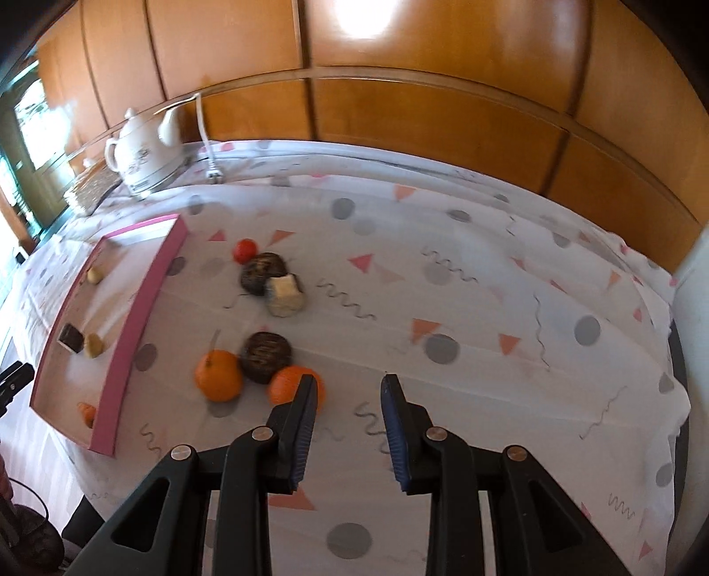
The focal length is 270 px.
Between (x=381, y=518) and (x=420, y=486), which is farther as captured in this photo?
(x=381, y=518)

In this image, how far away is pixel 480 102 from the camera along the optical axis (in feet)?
0.843

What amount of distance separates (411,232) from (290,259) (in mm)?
138

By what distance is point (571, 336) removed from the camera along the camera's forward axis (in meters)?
0.203

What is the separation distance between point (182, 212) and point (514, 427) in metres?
0.479

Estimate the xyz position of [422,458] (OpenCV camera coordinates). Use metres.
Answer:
(0.022, 0.044, 0.071)

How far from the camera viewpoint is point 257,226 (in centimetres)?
31.4

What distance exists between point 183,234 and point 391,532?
1.270ft

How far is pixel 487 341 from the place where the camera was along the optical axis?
0.728 ft

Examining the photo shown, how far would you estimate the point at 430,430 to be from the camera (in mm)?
77

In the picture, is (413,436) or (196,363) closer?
(413,436)

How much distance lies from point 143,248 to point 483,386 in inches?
17.45

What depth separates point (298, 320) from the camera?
0.788ft

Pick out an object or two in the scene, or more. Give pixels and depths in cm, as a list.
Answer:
- pale cut chunk [286,294]: 22.2 cm
- small red fruit [245,250]: 26.3 cm
- dark fruit [261,273]: 24.2 cm
- patterned tablecloth [488,310]: 24.0 cm

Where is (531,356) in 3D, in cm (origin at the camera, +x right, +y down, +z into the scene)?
(17.0, 4.4, 21.0)

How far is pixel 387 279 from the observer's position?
26.4 cm

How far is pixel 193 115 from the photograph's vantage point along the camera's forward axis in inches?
15.78

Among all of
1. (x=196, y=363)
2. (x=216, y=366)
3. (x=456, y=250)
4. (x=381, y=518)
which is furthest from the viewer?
(x=456, y=250)
